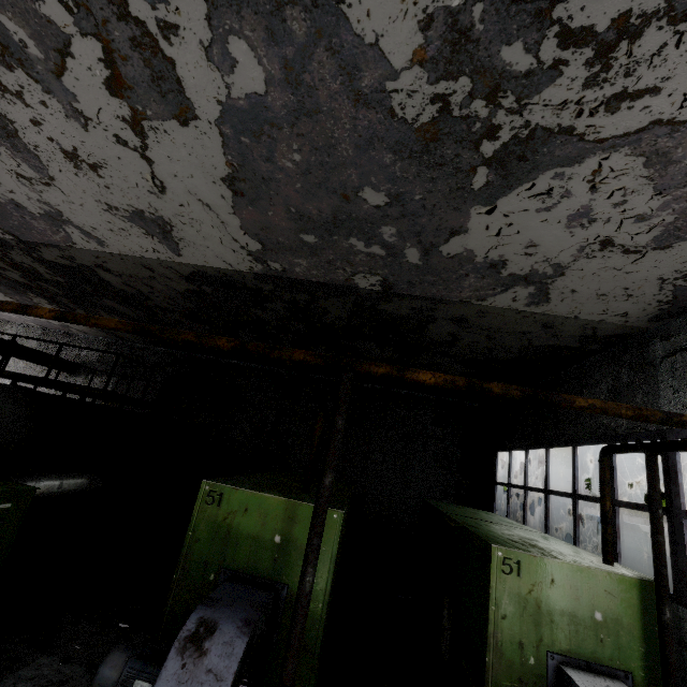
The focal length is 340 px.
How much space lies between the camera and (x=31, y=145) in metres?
4.80

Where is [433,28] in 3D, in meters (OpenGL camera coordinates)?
(0.70, 2.44, -2.66)

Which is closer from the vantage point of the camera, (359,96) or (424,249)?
(359,96)

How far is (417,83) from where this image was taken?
3062 mm

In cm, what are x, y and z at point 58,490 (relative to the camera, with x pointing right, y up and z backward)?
(-488, -251, -588)

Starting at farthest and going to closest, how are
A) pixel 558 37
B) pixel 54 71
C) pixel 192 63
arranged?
pixel 54 71
pixel 192 63
pixel 558 37

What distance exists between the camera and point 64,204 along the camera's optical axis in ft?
20.0

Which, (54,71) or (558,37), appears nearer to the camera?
(558,37)

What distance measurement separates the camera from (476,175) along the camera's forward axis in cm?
386

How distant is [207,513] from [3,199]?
684cm

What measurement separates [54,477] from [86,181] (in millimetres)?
4887

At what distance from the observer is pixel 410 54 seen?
286cm

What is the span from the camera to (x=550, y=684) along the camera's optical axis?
12.7 feet

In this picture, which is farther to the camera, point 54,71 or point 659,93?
point 54,71

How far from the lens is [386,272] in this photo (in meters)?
6.15

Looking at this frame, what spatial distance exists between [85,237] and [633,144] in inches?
355

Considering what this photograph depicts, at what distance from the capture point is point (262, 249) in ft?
20.5

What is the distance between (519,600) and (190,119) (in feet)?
22.4

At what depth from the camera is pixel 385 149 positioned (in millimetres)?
3771

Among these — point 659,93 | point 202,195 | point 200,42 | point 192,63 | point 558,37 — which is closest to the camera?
point 558,37

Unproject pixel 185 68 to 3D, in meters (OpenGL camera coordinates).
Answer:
(-1.54, 2.68, -3.34)

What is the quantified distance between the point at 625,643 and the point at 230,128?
7.43 meters

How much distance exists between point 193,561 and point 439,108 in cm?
598
